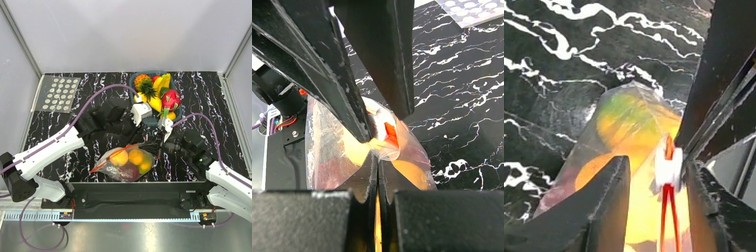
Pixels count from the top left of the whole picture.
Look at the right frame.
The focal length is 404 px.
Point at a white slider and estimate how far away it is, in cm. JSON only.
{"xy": [666, 164], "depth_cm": 16.9}
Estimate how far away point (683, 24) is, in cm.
40.9
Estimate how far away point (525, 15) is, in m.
0.378
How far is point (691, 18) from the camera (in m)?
0.411
